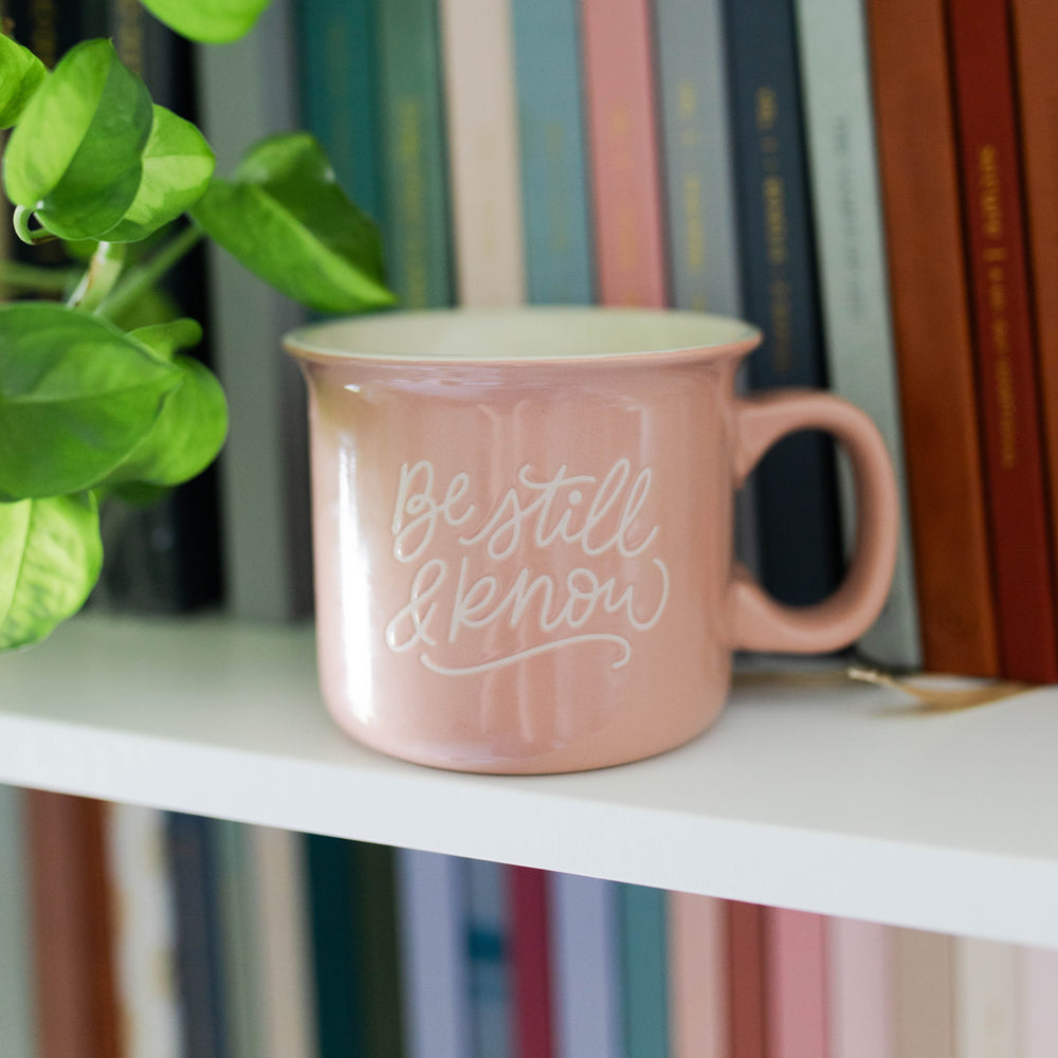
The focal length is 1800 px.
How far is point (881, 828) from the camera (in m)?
0.32
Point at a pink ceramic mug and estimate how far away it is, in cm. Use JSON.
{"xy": [553, 532], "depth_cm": 33.2}
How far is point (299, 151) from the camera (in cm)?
36.6
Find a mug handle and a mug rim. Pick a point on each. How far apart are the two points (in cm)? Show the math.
Mug handle: at (870, 528), depth ≈ 37.1 cm
Mug rim: at (521, 334), depth ≈ 40.5 cm
Offset in the image plane ≈ 8.4 cm
Depth offset = 40.5 - 37.1 = 3.4 cm
Distance = √(offset in the image plane² + depth offset²) = √(8.4² + 3.4²) = 9.1 cm
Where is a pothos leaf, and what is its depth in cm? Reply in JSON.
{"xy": [296, 227], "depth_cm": 35.5}
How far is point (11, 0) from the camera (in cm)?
42.4
